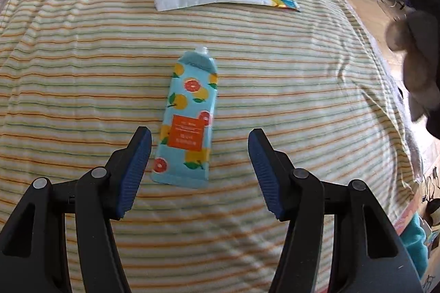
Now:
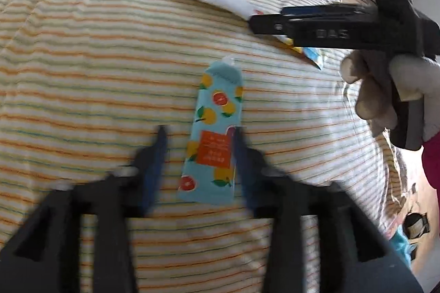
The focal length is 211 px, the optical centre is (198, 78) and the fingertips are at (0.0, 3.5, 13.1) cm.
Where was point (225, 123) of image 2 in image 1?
[197, 108]
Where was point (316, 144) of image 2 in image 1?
[304, 128]
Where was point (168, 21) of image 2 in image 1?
[147, 20]
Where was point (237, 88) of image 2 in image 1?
[211, 76]
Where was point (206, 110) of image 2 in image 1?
[177, 96]
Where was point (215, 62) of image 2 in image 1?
[187, 52]
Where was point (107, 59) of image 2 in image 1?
[93, 60]
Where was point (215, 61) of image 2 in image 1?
[187, 51]
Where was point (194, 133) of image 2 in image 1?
[166, 118]
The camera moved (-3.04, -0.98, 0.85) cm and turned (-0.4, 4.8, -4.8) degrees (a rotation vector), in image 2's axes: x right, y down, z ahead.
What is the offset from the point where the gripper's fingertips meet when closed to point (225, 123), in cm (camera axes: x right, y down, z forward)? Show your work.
Match in image 1: (197, 108)
Lens distortion: small
Without the rotation = (197, 108) rotated by (0.4, -4.8, 4.8) degrees = (177, 106)
Parallax in x = 177 - 225 = -48 px
Pixels from centre = 177 - 198 = -21 px
Depth = (focal length * move right - pixels from centre * move ahead) / parallax = (211 * (-3.04) - (-21) * 0.85) / (-48) = (-641.44 - (-17.85)) / (-48) = -623.59 / (-48) = 13.0 cm
Right of the camera = (x - centre x) * depth / focal length = (225 - 198) * 13.0 / 211 = 1.7 cm
Down from the camera = (y - centre y) * depth / focal length = (123 - 78) * 13.0 / 211 = 2.8 cm
From the fingertips = (right, down, depth) - fingertips = (1.7, 2.8, 13.0) - (0.0, 3.5, 13.1) = (1.7, -0.7, -0.1) cm
Is that point where the fingertips would close? yes
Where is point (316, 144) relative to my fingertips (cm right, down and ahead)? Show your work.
Match in image 1: (304, 128)
Lens distortion: too large to triangulate
Depth ~ 15.1 cm
Right of the camera ~ 10.0 cm
Down from the camera ~ 5.6 cm
From the fingertips = (right, down, depth) - fingertips = (10.0, 5.6, 15.1) - (0.0, 3.5, 13.1) = (10.0, 2.1, 2.0) cm
Is that point where the fingertips would close? no
